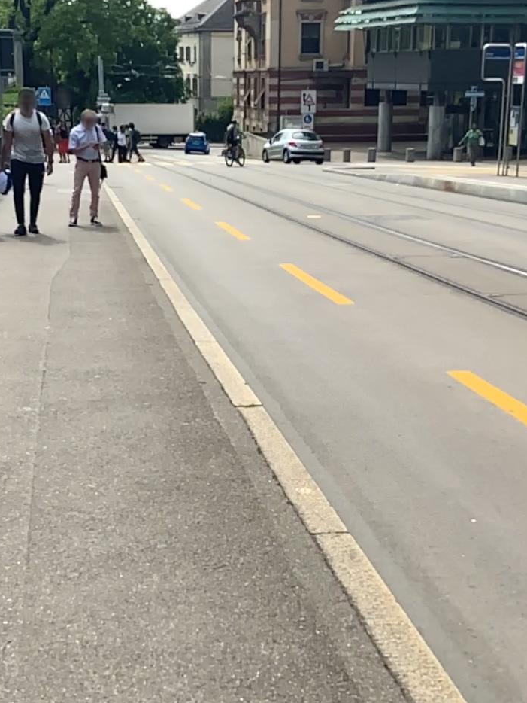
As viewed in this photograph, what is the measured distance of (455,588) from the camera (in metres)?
4.10

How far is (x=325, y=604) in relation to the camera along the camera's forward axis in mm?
3687

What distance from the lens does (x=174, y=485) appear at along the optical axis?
4.82 m

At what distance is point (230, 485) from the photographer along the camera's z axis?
4.86 meters
